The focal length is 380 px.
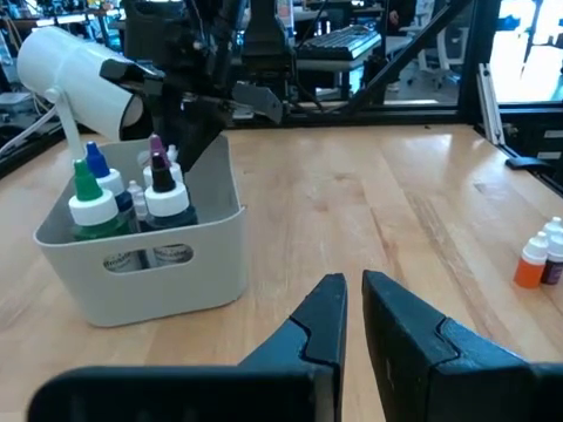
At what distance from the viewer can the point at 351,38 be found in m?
1.037

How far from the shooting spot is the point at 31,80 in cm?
50.8

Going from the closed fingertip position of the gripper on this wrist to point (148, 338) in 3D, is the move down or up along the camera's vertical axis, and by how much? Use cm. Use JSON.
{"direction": "down", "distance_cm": 7.3}

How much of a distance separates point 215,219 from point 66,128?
0.255 meters

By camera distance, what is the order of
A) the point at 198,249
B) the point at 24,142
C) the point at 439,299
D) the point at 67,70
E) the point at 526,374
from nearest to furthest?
the point at 526,374
the point at 198,249
the point at 439,299
the point at 67,70
the point at 24,142

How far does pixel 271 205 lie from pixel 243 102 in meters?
0.140

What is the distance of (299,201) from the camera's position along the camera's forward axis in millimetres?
461

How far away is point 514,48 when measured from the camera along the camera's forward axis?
11.769 feet

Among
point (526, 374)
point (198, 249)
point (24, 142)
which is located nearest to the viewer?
point (526, 374)

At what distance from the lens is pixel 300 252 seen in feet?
1.206

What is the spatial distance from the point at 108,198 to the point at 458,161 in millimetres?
470

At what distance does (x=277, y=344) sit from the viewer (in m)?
0.065

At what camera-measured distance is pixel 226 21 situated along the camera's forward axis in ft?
1.220

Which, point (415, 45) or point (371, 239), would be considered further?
point (415, 45)

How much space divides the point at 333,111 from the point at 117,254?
21.10 inches

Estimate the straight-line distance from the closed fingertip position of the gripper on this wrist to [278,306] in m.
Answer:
0.207

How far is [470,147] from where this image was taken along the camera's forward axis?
590mm

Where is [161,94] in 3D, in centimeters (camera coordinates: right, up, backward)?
(-11.4, 11.1, -37.4)

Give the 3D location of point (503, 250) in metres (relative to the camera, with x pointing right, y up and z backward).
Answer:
(0.216, -0.038, -0.350)

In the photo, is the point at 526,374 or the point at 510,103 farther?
the point at 510,103

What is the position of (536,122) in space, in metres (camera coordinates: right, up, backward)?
(0.477, 0.166, -0.669)

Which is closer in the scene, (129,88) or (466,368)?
(466,368)

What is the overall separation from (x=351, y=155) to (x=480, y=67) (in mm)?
282

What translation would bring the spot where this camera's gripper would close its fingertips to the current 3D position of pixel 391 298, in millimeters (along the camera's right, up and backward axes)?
(5, 1, 24)

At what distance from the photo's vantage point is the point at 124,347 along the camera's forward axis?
0.920ft

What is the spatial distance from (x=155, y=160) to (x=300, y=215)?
200mm

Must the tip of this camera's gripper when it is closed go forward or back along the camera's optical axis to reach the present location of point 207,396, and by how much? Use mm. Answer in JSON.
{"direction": "back", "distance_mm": 71}
